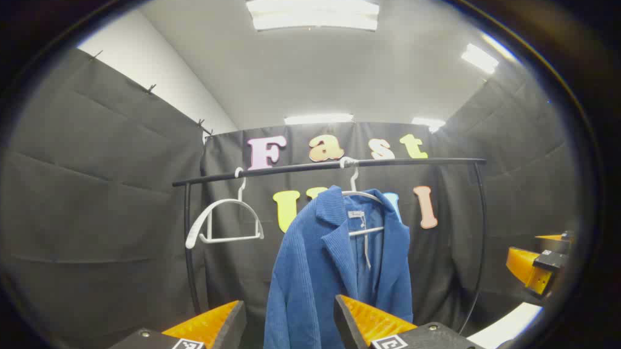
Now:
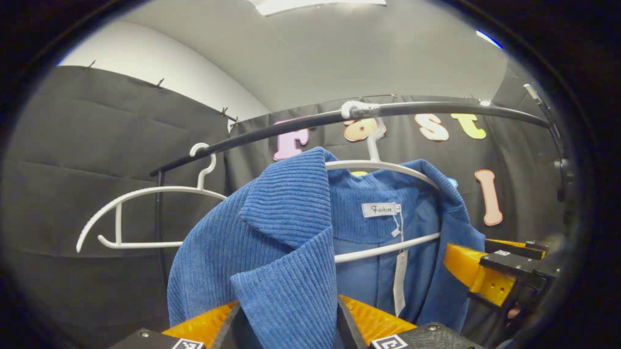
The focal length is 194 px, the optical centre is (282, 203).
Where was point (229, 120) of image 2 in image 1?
[204, 132]
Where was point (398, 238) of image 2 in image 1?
[363, 228]
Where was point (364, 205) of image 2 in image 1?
[348, 212]
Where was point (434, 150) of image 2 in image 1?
[381, 169]
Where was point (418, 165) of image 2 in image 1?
[372, 192]
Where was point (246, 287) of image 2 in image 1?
[327, 240]
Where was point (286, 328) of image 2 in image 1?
[343, 253]
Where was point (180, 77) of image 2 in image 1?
[164, 81]
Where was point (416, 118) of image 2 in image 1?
[370, 143]
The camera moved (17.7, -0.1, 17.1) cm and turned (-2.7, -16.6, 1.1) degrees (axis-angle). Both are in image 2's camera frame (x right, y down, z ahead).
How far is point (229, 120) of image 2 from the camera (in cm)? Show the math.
In image 1: (204, 132)
Lens distortion: too large to triangulate
Depth ≈ 136.1 cm
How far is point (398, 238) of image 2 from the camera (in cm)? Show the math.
In image 1: (363, 228)
Lens distortion: too large to triangulate
Depth ≈ 18.9 cm
